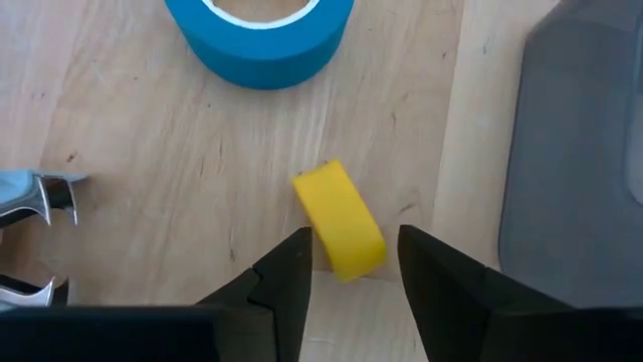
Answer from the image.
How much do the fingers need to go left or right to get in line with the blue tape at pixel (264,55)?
2.9 cm to the left.
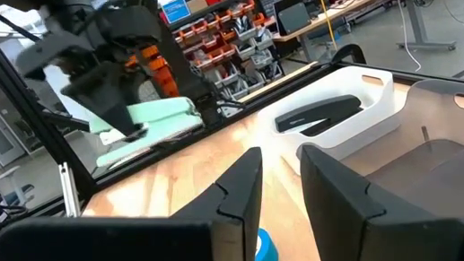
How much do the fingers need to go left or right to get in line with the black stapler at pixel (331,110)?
12.4 cm to the right.
